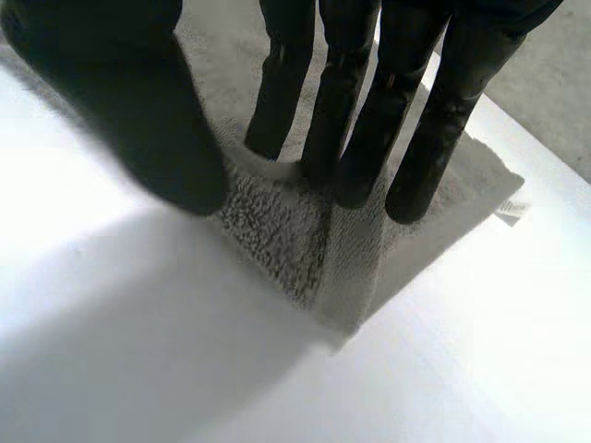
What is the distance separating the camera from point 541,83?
542mm

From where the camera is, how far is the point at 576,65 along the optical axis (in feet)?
1.678

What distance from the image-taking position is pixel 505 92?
0.574 meters

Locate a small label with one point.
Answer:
(510,208)

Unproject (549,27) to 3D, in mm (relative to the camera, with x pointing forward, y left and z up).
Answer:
(515, -368, 274)

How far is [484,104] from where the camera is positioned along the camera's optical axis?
561 millimetres

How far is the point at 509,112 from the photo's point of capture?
1.898 ft

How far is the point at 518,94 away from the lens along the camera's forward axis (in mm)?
564

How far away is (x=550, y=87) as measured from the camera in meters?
0.537

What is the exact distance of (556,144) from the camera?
55.6 centimetres
